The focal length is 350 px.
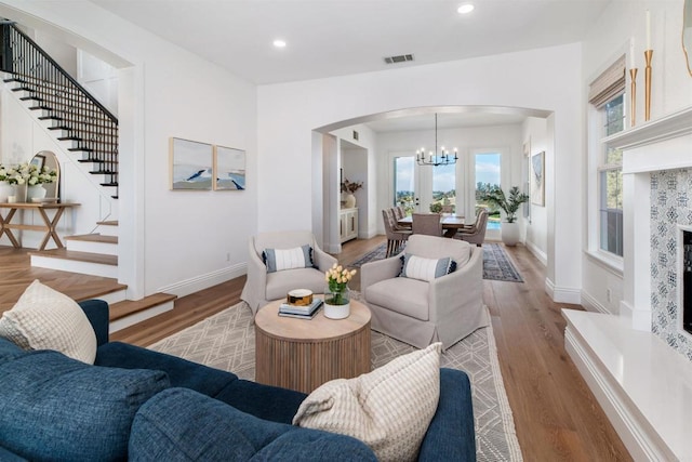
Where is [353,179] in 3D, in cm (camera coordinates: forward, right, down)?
(963, 19, -142)

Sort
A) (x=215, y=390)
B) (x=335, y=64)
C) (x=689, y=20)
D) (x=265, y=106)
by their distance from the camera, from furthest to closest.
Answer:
(x=265, y=106), (x=335, y=64), (x=689, y=20), (x=215, y=390)

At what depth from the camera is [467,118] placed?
27.0 ft

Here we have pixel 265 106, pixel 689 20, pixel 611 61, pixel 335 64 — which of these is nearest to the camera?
pixel 689 20

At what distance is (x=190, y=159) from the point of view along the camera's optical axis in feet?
14.2

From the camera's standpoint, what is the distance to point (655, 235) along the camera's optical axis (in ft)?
7.88

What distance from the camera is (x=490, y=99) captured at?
436cm

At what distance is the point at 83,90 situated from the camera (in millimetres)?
5496

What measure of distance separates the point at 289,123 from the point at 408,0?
2720mm

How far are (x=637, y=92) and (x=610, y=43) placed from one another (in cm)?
91

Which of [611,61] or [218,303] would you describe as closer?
[611,61]

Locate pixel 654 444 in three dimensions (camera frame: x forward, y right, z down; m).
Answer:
(1.51, 1.33, 0.92)

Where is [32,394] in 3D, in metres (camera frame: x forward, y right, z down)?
(0.77, -0.68, 0.36)

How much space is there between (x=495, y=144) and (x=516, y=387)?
26.2 ft

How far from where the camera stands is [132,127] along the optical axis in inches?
144

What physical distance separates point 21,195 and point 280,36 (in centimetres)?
557

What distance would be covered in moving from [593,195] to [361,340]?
10.3ft

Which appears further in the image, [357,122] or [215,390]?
[357,122]

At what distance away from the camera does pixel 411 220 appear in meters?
6.44

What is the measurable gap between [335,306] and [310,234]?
185 centimetres

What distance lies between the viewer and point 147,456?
2.11 feet

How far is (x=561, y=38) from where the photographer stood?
12.7 feet

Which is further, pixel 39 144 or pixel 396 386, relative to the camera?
pixel 39 144
